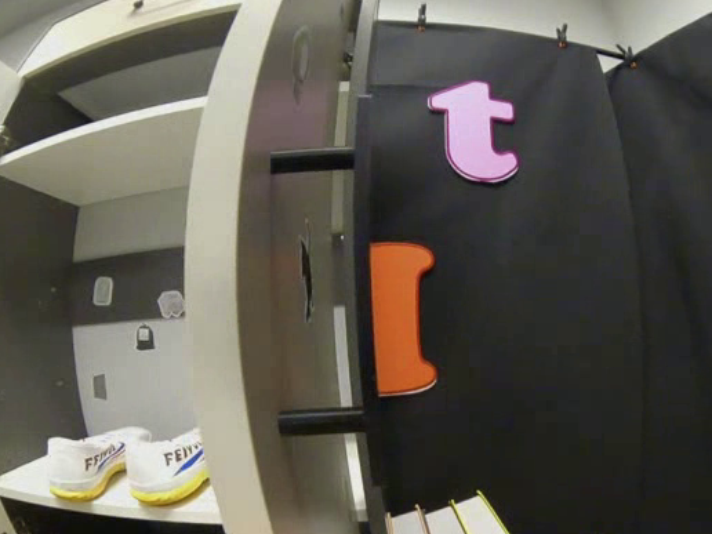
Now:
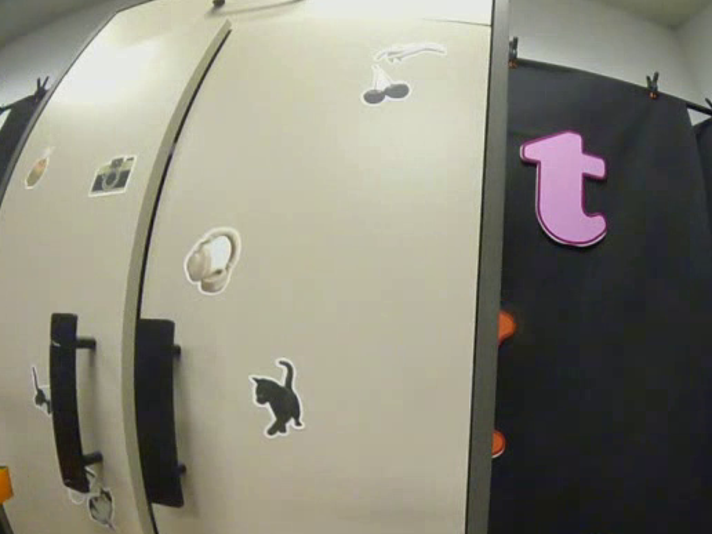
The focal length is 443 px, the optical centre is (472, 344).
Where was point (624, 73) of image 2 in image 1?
[536, 28]
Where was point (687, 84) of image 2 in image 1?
[606, 35]
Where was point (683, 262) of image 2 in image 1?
[599, 193]
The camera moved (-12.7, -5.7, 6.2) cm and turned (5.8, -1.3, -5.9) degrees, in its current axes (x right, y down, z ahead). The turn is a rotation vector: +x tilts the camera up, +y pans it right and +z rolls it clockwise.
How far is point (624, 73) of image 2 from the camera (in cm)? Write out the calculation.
In image 1: (536, 28)
Lens distortion: too large to triangulate
Estimated depth ≈ 114.7 cm
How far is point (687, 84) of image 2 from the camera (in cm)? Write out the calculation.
In image 1: (606, 35)
Lens distortion: too large to triangulate
Estimated depth ≈ 125.5 cm
